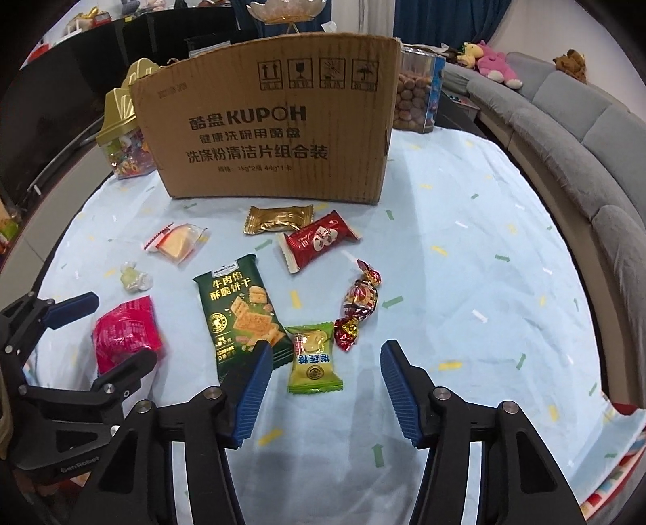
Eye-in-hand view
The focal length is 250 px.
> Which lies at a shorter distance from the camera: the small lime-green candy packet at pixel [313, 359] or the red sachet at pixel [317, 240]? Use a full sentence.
Looking at the small lime-green candy packet at pixel [313, 359] and the red sachet at pixel [317, 240], the camera sits closer to the small lime-green candy packet.
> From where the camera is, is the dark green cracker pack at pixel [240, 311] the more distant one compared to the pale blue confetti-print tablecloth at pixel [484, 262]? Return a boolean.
False
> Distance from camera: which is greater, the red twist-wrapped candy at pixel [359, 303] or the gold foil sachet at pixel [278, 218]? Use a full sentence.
Between the red twist-wrapped candy at pixel [359, 303] and the gold foil sachet at pixel [278, 218], the one lying at greater depth is the gold foil sachet.
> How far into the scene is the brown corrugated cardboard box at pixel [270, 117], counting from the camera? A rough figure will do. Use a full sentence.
The depth of the brown corrugated cardboard box at pixel [270, 117] is 16 centimetres.
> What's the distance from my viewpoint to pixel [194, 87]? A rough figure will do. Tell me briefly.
The distance between the lens and pixel [194, 87] is 13 centimetres.
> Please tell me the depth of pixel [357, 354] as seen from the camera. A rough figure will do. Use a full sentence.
In this image, the depth of pixel [357, 354] is roughly 15 centimetres.
